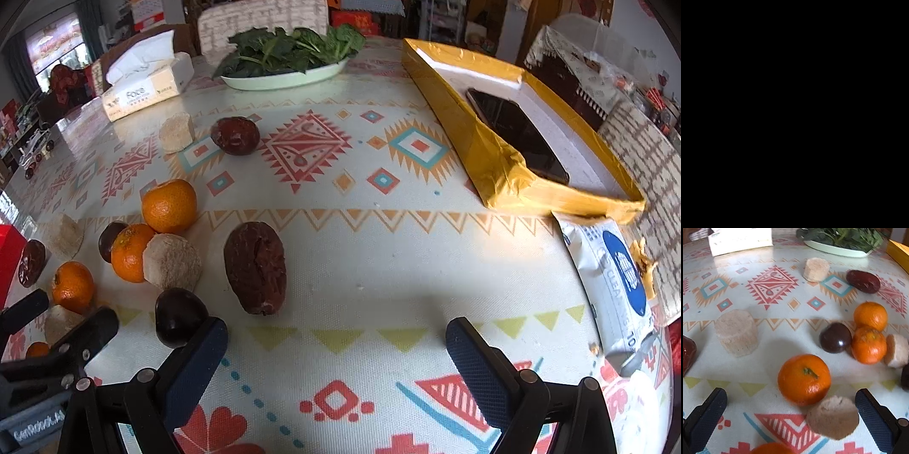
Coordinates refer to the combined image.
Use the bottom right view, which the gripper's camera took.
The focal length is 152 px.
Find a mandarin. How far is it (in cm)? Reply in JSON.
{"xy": [804, 379], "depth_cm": 9.0}
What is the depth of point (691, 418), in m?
0.064
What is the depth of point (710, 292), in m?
0.190
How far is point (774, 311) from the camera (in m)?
0.164
